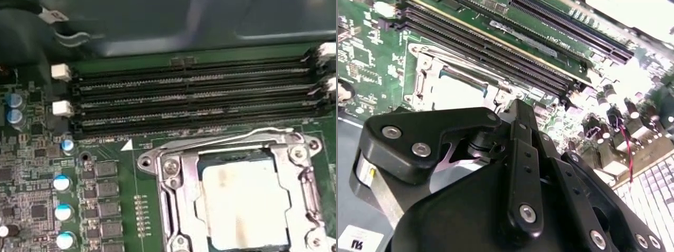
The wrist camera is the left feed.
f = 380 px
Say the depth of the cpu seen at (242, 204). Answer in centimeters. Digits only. 19.6
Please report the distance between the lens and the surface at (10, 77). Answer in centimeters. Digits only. 21.0
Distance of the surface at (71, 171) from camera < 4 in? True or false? false
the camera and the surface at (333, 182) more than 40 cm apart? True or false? false
